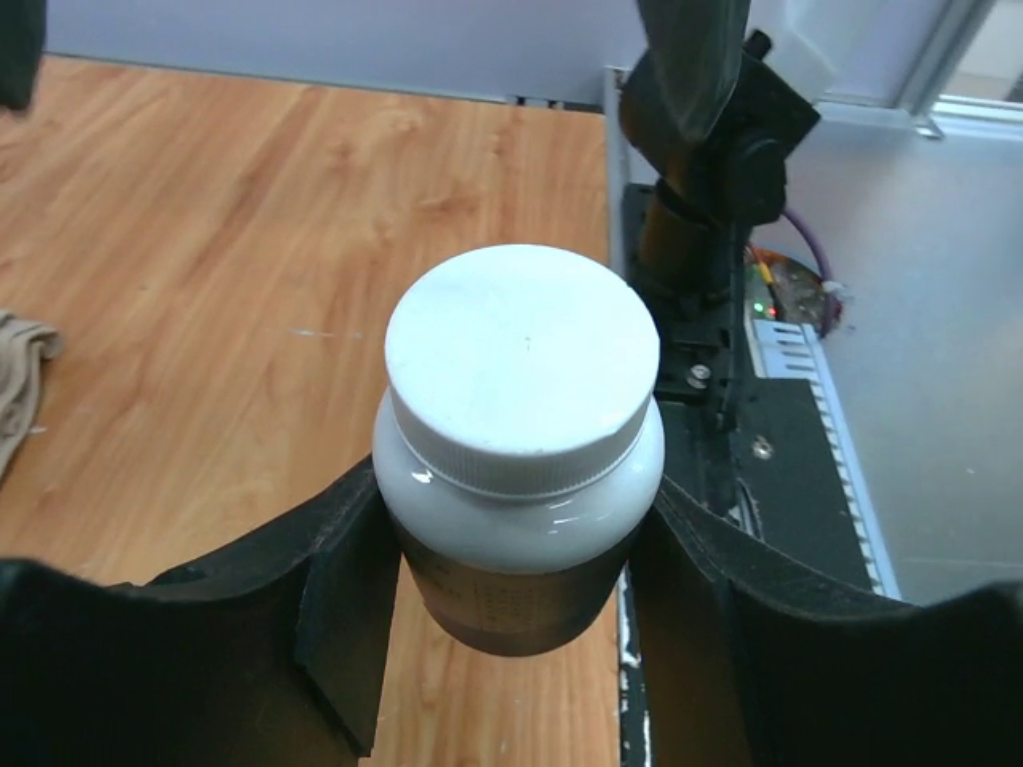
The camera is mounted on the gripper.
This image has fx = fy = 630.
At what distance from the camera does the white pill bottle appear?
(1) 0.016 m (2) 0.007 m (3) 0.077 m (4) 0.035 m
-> (3) 0.077 m
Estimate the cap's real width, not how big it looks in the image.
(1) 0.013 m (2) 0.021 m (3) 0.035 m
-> (3) 0.035 m
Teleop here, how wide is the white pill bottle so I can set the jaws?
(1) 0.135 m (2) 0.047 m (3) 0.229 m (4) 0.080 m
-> (2) 0.047 m
